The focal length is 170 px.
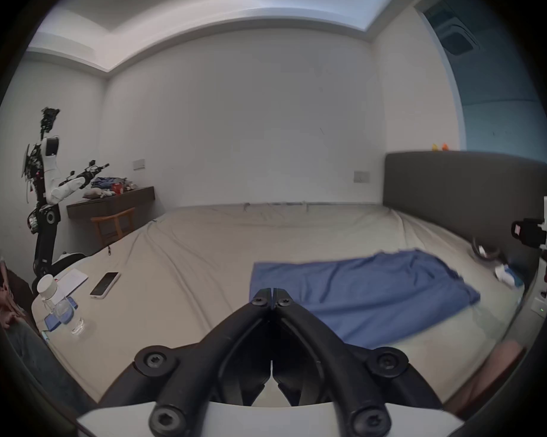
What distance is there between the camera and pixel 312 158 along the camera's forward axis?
135.3 centimetres

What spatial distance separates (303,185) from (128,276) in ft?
4.412

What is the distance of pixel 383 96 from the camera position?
1131 mm

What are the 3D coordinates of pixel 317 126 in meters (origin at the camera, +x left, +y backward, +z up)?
(-0.376, -1.270, 0.778)

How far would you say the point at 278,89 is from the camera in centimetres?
117.3

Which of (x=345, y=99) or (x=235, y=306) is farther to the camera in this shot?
(x=345, y=99)

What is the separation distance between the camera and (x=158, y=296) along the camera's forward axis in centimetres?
37.3

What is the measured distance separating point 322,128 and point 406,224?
0.994 meters

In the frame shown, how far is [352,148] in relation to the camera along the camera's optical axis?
1318mm

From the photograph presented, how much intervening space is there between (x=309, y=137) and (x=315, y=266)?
3.773 ft

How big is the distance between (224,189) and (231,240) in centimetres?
80.2

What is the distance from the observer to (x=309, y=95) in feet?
3.892

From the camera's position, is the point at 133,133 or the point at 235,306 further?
the point at 133,133

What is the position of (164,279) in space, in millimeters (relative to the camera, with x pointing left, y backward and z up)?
(346, -448, -196)

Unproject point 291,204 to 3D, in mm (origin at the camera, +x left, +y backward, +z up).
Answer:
(-149, -1415, 121)

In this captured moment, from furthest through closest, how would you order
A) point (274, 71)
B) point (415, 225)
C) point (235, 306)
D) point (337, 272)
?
1. point (274, 71)
2. point (415, 225)
3. point (337, 272)
4. point (235, 306)

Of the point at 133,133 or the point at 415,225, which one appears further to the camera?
the point at 133,133

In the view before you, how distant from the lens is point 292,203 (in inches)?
56.57

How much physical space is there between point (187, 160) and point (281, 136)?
0.859 metres

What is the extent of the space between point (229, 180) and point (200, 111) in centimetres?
70.2

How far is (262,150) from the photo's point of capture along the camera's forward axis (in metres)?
1.334

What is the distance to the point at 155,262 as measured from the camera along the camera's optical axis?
1.755 ft

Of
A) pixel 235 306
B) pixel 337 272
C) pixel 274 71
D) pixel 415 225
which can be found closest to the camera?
pixel 235 306
